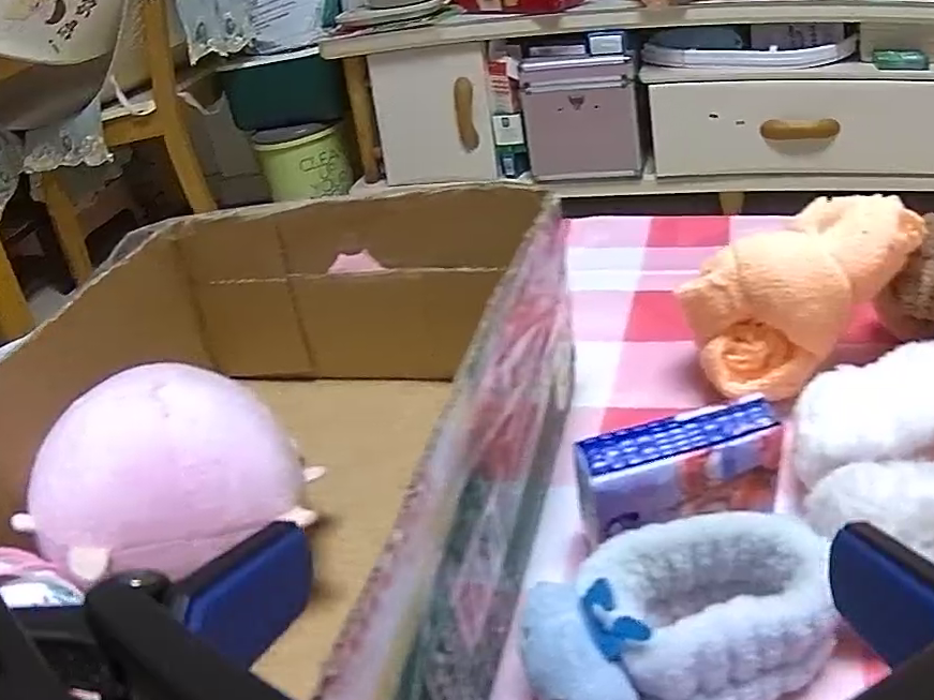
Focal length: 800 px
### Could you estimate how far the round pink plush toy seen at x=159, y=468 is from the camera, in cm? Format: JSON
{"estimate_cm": 22.3}

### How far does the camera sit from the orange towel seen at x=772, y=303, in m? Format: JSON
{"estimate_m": 0.303}

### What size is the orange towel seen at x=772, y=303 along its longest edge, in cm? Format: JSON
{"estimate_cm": 10.6}

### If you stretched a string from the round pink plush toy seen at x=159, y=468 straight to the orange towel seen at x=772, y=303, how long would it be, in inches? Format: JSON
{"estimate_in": 9.0}

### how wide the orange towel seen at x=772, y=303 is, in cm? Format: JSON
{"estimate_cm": 5.3}

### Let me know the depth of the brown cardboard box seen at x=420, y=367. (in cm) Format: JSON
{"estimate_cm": 37.5}

